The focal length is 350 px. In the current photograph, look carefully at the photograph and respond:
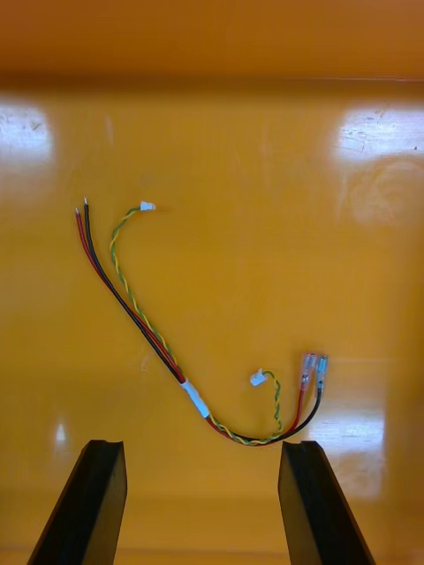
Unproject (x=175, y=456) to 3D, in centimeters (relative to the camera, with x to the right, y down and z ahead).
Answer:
(-1.7, 10.0, 19.8)

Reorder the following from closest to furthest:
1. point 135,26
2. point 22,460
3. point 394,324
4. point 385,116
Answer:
point 135,26
point 385,116
point 394,324
point 22,460

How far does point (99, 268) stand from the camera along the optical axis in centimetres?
17.0

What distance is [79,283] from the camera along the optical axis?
0.571 feet

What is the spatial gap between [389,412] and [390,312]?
0.194 ft

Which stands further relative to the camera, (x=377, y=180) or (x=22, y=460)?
(x=22, y=460)

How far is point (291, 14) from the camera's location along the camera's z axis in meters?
0.11

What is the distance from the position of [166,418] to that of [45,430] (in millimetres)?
69

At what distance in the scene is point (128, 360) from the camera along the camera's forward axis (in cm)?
18.4

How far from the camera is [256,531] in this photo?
0.21 m

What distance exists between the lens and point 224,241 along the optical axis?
169mm

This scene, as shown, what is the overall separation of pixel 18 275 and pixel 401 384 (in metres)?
0.21

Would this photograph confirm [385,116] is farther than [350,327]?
No

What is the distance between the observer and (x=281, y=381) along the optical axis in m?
0.19

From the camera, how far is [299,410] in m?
0.19

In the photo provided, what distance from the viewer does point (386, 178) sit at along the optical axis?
161mm

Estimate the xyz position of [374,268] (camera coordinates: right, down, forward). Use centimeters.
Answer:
(8.4, -0.7, 17.2)

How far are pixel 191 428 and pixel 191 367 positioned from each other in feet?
0.12

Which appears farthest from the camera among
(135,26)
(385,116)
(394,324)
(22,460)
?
(22,460)

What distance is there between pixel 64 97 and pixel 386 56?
135 millimetres

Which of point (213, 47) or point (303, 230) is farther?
point (303, 230)

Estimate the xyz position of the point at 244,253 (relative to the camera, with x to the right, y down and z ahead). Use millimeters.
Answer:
(19, -14, 170)

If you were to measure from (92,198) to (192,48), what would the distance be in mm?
76
